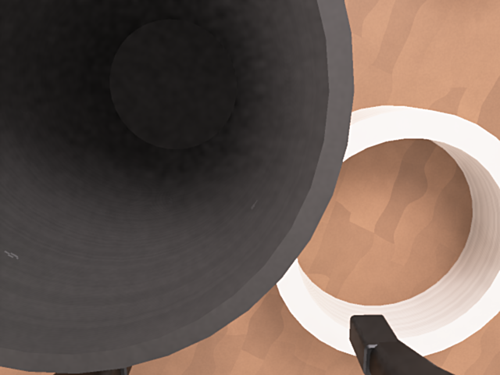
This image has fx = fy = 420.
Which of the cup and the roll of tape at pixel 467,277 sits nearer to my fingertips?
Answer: the cup
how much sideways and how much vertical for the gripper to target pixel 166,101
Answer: left 28 millimetres, up 63 millimetres
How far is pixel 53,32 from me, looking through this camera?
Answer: 108 millimetres
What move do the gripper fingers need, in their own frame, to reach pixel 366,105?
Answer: right 47 millimetres, up 61 millimetres, forward 55 millimetres
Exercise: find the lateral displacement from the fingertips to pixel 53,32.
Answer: left 49 millimetres
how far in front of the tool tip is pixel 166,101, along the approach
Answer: 50 millimetres
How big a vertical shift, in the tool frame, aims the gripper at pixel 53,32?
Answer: up 82 millimetres
